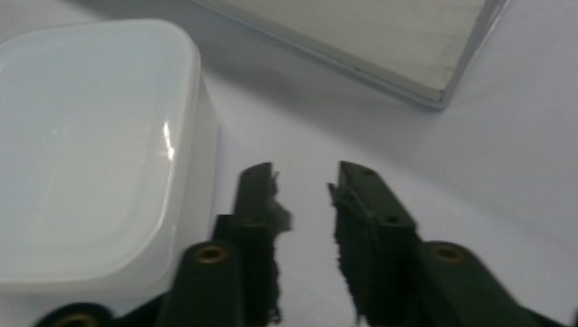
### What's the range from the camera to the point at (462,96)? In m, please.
Close to 0.215m.

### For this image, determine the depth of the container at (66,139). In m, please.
0.150m from the camera.

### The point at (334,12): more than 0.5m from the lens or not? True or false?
False

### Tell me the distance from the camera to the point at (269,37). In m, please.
Maybe 0.249m.

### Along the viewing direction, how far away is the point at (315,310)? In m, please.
Roughly 0.170m from the viewpoint.

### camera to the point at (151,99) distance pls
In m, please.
Approximately 0.154m.

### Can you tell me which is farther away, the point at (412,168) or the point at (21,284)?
I'd go with the point at (412,168).

